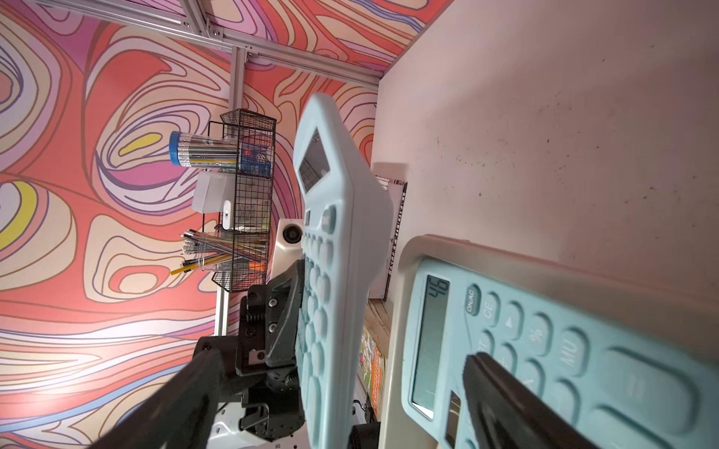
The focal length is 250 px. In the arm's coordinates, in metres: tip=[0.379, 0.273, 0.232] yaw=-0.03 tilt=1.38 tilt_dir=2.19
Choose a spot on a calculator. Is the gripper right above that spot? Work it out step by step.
Calculator: at (339, 233)
Where the gripper would land: (532, 365)
Gap right in the picture: about 0.010 m, after correcting for the viewing angle (in raw pixels, the point is left of the landing spot)
Gap up in the picture: about 0.046 m
Picture right, in the arm's axes = (cos(yaw), sin(yaw)) = (cos(-0.03), sin(-0.03)) = (1.000, -0.030)
Picture up, in the arm's axes = (-sin(yaw), cos(yaw)) = (0.030, 1.000)
Move = gap right * picture right + gap up * picture up = 0.010 * (1.000, -0.030) + 0.046 * (0.030, 1.000) = (0.011, 0.046) m
New position = tip + move = (0.379, 0.273) + (0.011, 0.046) = (0.390, 0.319) m
Distance to move = sqrt(0.011^2 + 0.046^2) = 0.047 m
Lined up (within 0.02 m)? 0.047 >= 0.02, so no
